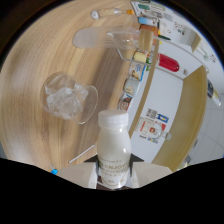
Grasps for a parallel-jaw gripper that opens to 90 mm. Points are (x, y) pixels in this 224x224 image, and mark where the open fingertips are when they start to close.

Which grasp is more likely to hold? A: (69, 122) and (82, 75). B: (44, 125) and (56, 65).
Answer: A

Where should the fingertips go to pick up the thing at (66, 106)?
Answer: [[58, 122], [79, 75]]

